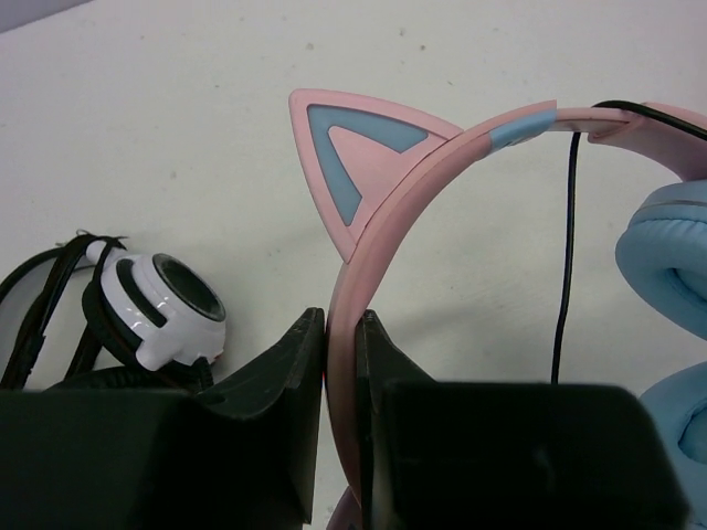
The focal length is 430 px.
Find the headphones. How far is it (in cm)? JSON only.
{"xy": [377, 157], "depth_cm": 12.9}
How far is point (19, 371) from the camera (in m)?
0.292
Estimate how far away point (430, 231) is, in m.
0.354
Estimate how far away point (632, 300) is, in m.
0.323
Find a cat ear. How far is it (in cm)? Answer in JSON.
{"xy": [359, 142], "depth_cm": 12.9}
